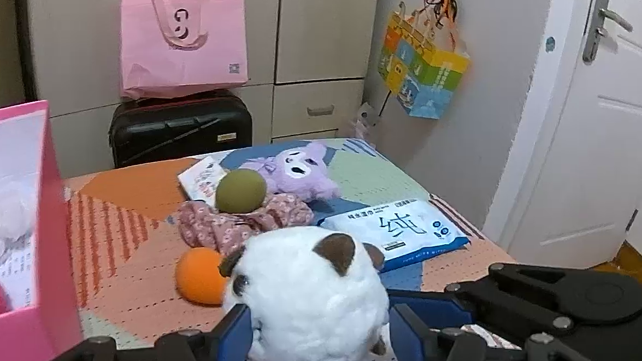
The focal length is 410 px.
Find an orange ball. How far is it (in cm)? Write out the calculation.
Location: (200, 283)
Edges: (200, 247), (200, 306)
Size in pixels = 306 − 247 = 59 px
True size ≈ 4.3 cm
Depth = focal length × true size ÷ size in pixels = 410 × 4.3 ÷ 59 = 29.9 cm
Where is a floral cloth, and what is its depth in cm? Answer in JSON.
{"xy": [227, 225], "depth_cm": 31.2}
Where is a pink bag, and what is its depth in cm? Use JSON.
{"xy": [184, 40], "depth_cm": 88.0}
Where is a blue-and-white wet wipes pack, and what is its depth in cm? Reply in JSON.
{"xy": [394, 231], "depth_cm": 36.2}
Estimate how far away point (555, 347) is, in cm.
8.6
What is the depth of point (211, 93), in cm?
99.8
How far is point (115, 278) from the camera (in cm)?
29.9
